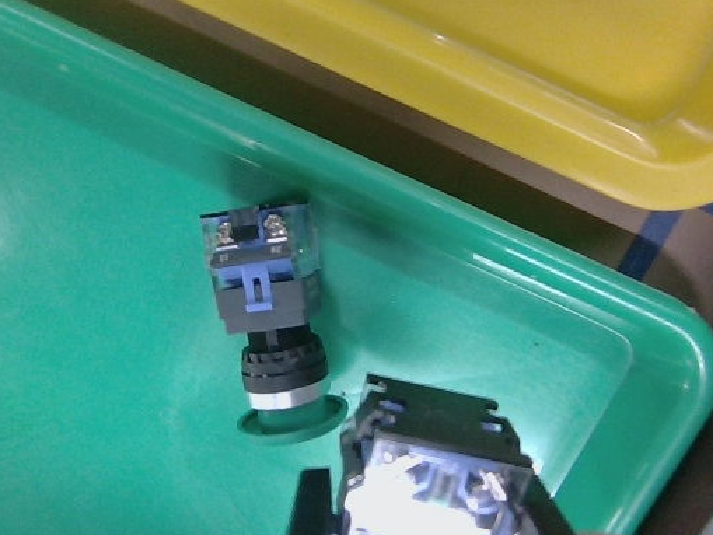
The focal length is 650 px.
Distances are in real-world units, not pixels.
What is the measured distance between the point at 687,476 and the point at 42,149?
0.27 metres

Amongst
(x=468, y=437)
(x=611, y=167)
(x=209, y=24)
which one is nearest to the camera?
(x=468, y=437)

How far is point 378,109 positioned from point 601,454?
148 mm

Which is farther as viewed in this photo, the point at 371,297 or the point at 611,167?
the point at 371,297

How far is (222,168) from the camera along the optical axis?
233 mm

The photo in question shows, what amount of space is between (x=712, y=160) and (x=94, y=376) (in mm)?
230

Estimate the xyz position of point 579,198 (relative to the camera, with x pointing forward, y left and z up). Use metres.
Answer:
(0.226, -0.078, 0.024)

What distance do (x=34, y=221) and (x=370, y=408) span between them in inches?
6.48

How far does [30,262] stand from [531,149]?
0.19 meters

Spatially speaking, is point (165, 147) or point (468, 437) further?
point (165, 147)

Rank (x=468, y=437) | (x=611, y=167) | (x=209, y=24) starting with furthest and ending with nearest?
1. (x=209, y=24)
2. (x=611, y=167)
3. (x=468, y=437)

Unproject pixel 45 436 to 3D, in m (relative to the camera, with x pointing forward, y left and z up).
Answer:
(0.265, 0.126, -0.068)

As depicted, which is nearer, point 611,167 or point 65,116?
point 611,167

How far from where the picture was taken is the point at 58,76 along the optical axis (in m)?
0.23

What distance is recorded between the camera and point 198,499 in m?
0.27

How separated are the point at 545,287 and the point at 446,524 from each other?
12.1 cm

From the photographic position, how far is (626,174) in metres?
0.19

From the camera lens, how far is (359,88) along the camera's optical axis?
225 mm

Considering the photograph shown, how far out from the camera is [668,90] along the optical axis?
0.21 metres

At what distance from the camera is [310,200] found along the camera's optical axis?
233 millimetres

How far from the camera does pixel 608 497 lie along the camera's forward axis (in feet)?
0.75

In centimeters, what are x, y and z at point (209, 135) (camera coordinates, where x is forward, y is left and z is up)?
(22.9, 5.1, 4.6)

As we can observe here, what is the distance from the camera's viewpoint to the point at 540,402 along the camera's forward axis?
242 millimetres
